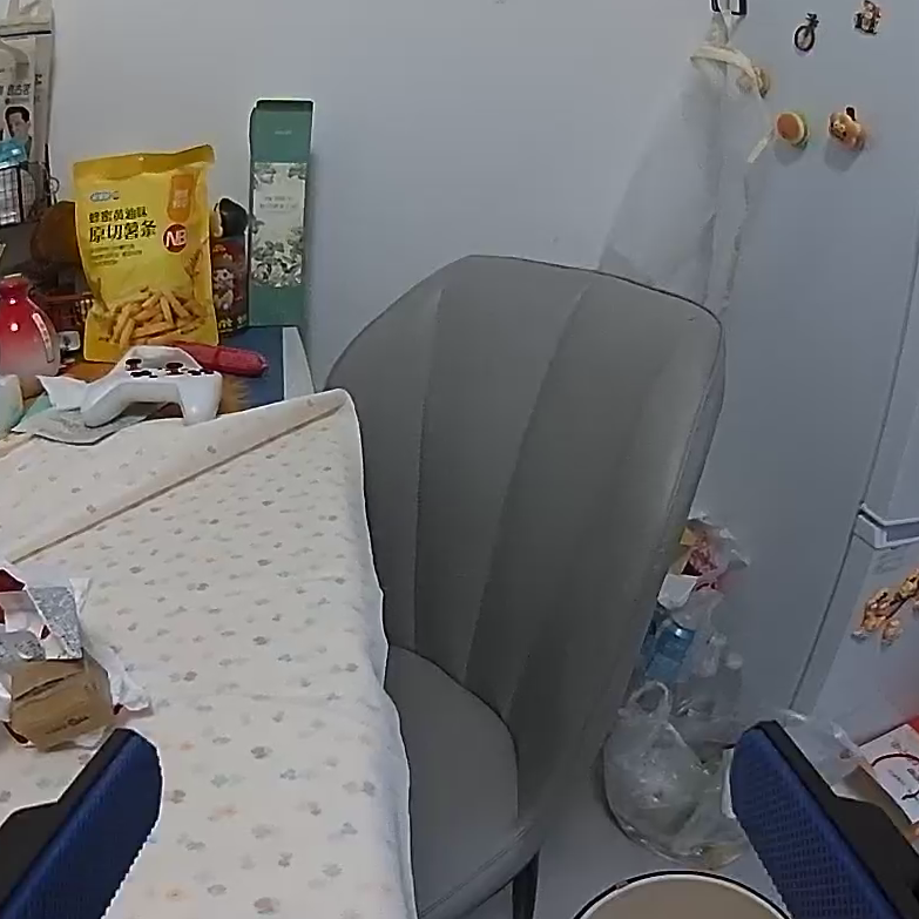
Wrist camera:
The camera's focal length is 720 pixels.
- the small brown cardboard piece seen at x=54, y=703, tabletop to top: 1.8 inches
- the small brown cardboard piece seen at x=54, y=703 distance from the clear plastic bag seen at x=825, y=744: 41.7 inches
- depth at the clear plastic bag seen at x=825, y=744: 38.2 inches
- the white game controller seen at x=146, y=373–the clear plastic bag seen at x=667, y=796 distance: 38.0 inches
